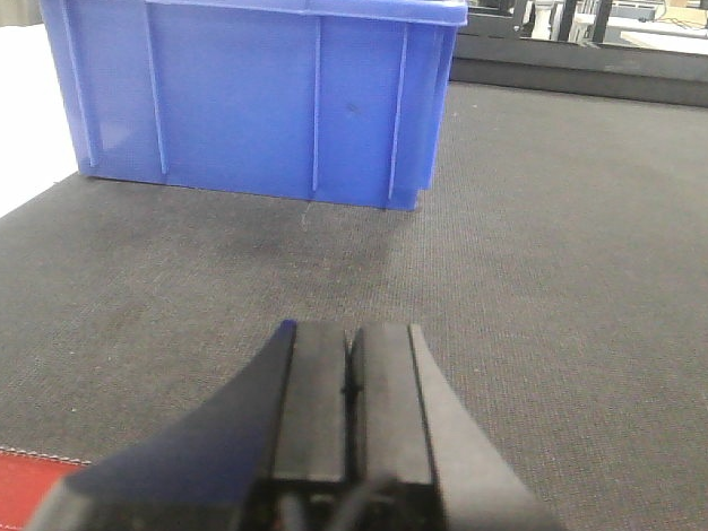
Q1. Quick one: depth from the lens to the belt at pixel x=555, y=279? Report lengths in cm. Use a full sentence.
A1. The belt at pixel x=555, y=279 appears at a camera distance of 41.7 cm.

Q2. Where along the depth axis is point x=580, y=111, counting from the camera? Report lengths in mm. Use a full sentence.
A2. Measured from the camera, point x=580, y=111 is 892 mm away.

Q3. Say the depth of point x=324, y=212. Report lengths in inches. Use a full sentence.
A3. From where the picture was taken, point x=324, y=212 is about 18.9 in away.

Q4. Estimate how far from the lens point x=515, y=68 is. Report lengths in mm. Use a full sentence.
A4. From where the picture was taken, point x=515, y=68 is about 1009 mm away.

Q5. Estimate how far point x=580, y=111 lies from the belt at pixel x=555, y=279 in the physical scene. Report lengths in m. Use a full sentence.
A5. Point x=580, y=111 lies at a distance from the belt at pixel x=555, y=279 of about 0.580 m.

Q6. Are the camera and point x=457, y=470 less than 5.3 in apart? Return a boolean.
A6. True

